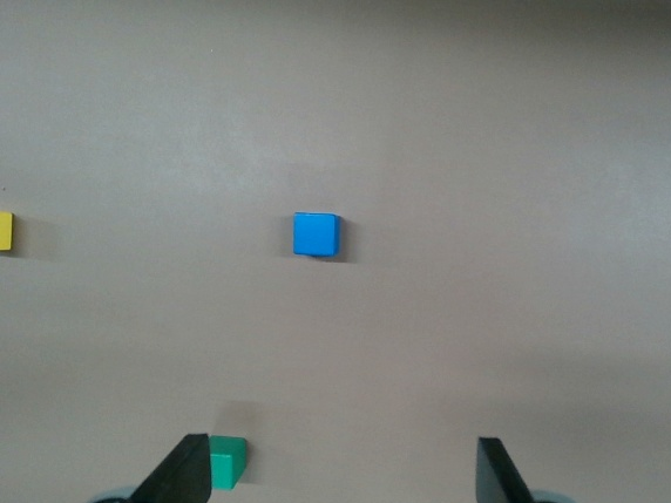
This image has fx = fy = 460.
The green cube at [228, 450] doesn't move. Which direction in the frame, up or down, does the blue block at [317, 229] have to travel to reach it? Answer: down
So the gripper opens to 90 mm. Is the blue block at [317, 229] too wide for it? (yes/no) Answer: no
Down or up in the picture: which way must the green cube at [228, 450] go to end up at the yellow cube at [6, 217]? Answer: up
Imagine someone sliding the yellow cube at [6, 217] over to the blue block at [317, 229]. Right or left, in the image? Answer: right
